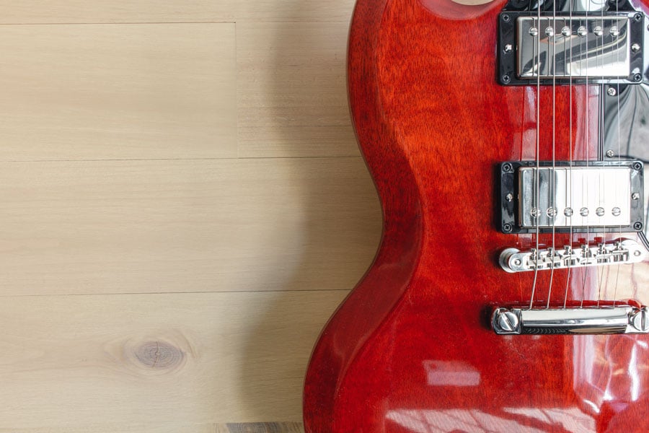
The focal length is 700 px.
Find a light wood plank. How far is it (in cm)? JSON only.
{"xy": [293, 90], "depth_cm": 51.0}
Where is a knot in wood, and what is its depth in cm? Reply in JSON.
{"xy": [159, 355], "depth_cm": 51.2}
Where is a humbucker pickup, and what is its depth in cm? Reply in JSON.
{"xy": [571, 197], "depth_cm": 41.7}
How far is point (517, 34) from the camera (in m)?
0.414
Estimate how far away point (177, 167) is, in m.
0.509
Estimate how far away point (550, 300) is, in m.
0.424
